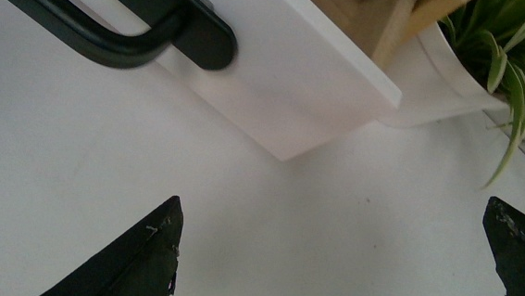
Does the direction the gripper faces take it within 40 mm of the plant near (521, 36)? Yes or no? no
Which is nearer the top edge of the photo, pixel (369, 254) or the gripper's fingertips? the gripper's fingertips
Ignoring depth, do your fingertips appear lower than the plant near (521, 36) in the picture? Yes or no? yes
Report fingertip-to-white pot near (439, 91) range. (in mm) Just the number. 272
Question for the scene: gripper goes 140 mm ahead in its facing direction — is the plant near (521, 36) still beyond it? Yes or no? no
